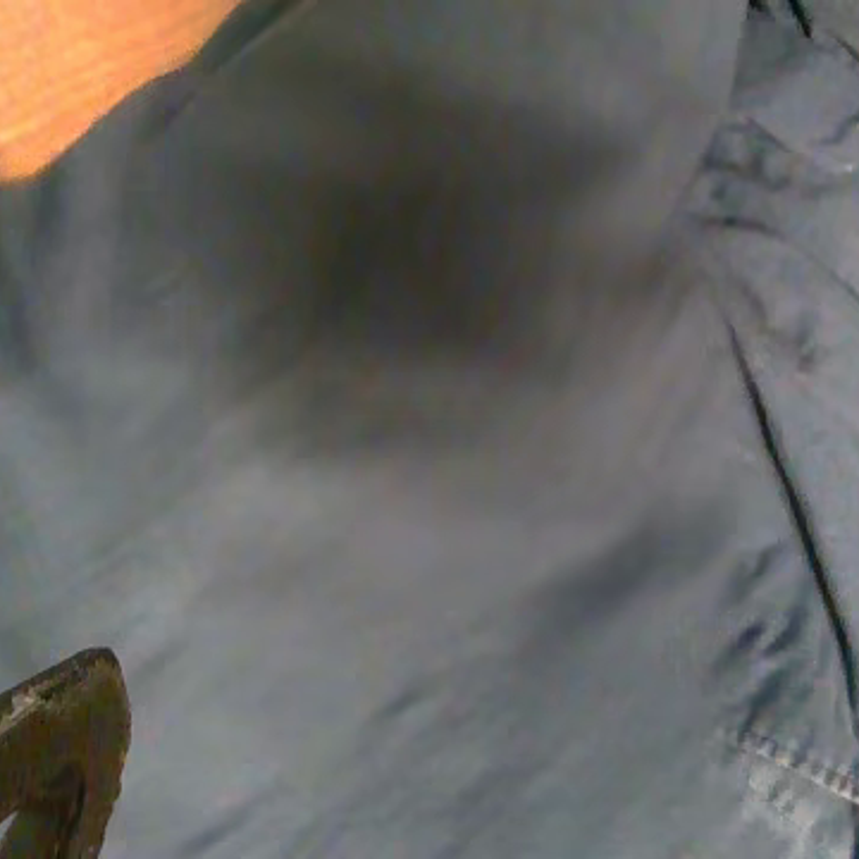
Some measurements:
1. How far should the hand move laterally to line up with the fabric seen at (533,480)? Reply in plain English.
The sideways correction needed to align the end effector with the fabric seen at (533,480) is 1.1 cm right.
2. tcp to the fabric seen at (533,480) along the approach axis, how far
Reply in plain English.
The gripper's remaining advance to be level with the fabric seen at (533,480) is 18.1 cm.
